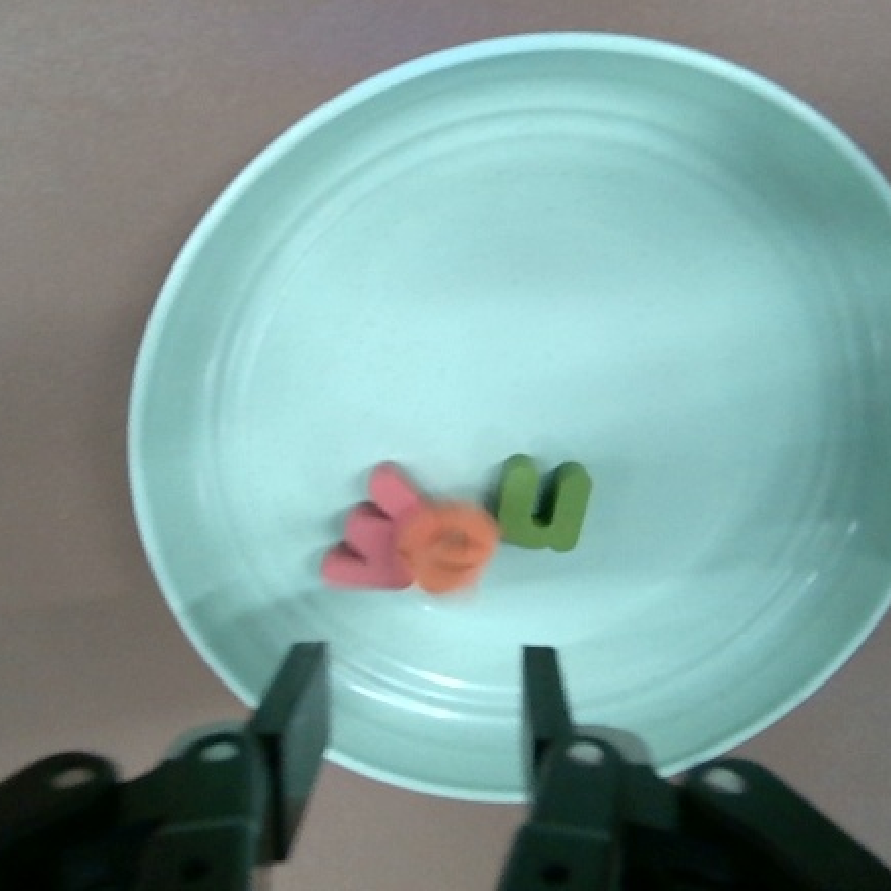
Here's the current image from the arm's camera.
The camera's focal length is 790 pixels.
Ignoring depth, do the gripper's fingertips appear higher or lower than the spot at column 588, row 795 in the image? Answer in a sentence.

The gripper's fingertips are higher in the image.

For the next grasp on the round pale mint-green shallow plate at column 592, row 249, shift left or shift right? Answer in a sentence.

Relative to my fingers, the round pale mint-green shallow plate at column 592, row 249 is on my right.

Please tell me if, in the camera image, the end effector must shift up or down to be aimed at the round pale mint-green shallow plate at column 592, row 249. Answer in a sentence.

From the wrist cam's viewpoint, getting the tool on the round pale mint-green shallow plate at column 592, row 249 means going up.

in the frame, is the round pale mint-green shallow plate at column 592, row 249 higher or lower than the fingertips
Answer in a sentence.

The round pale mint-green shallow plate at column 592, row 249 is higher in the frame.

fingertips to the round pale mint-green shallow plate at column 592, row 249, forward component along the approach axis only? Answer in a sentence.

Measured along the approach axis, the fingertips are short of the round pale mint-green shallow plate at column 592, row 249 by 4.1 cm.

